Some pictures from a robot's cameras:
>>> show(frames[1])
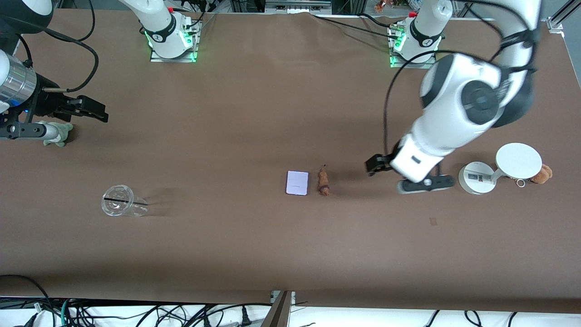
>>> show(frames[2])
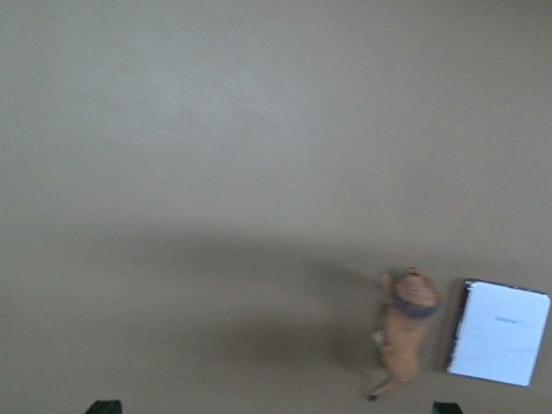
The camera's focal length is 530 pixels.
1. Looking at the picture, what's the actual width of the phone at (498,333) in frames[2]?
8.3 centimetres
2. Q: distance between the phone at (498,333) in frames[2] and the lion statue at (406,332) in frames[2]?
10.4 centimetres
